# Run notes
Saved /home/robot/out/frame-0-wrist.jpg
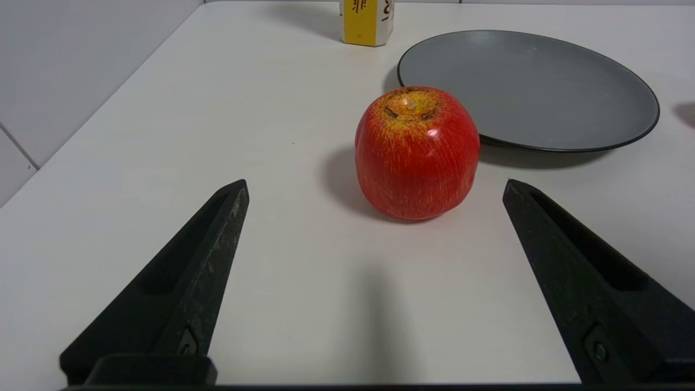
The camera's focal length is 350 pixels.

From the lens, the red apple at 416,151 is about 0.187 m away.
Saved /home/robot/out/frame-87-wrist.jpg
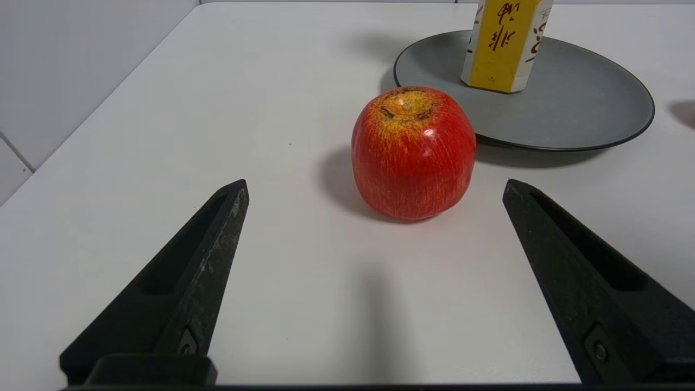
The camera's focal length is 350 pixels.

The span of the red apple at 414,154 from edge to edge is 0.072 m.
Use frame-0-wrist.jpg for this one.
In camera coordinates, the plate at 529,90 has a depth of 0.335 m.
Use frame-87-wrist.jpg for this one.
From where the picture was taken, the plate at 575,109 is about 0.311 m away.
